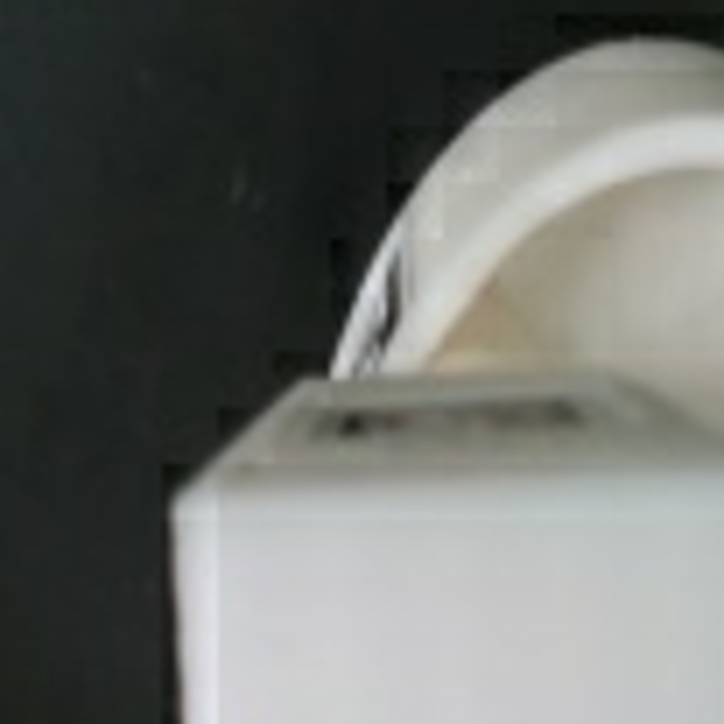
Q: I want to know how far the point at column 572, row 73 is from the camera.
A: 146 mm.
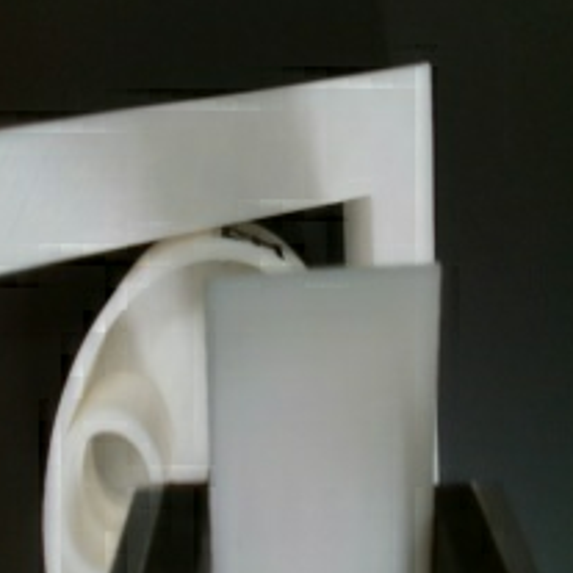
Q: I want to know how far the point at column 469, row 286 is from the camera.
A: 175 mm.
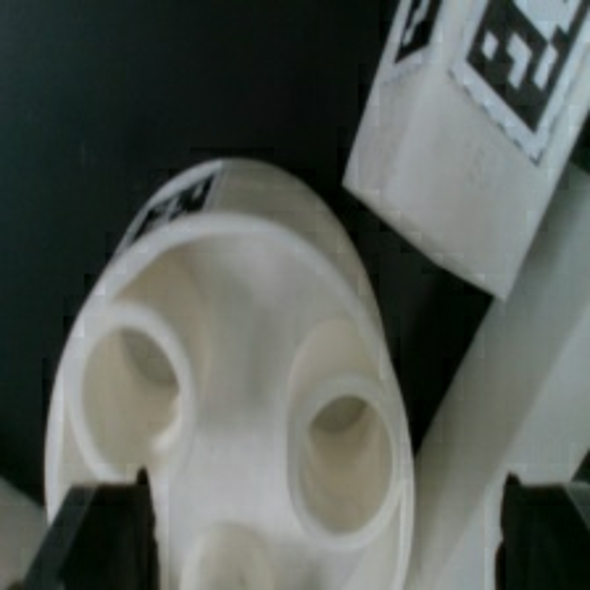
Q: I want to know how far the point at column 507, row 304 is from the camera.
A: 133 mm.
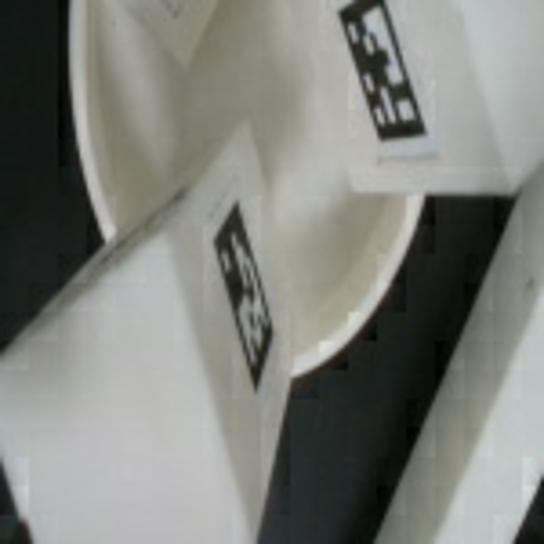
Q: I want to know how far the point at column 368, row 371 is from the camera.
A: 199 mm.
